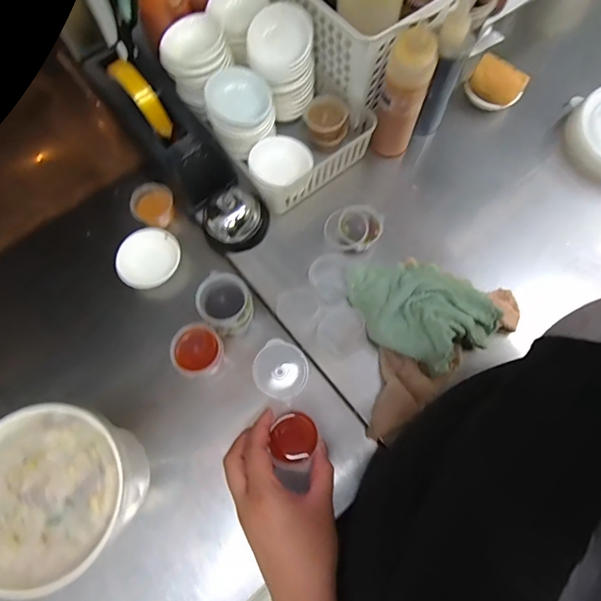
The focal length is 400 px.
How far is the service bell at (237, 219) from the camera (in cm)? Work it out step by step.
Edge pixels: (210, 241), (262, 202)
Real size: about 7.9 cm
Apparent size = sqrt((262 - 210)^2 + (241 - 202)^2) = 65 px
Distance = focal length * real size / apparent size = 400 * 7.9 / 65 = 48.6 cm
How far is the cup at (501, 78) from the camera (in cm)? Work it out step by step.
Edge pixels: (510, 63), (480, 109)
Real size: about 7.1 cm
Apparent size = sqrt((510 - 480)^2 + (109 - 63)^2) = 55 px
Distance = focal length * real size / apparent size = 400 * 7.1 / 55 = 51.6 cm
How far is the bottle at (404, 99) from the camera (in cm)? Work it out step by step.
Edge pixels: (426, 26), (380, 156)
Real size: about 15.9 cm
Apparent size = sqrt((426 - 380)^2 + (156 - 26)^2) = 138 px
Distance = focal length * real size / apparent size = 400 * 15.9 / 138 = 46.1 cm
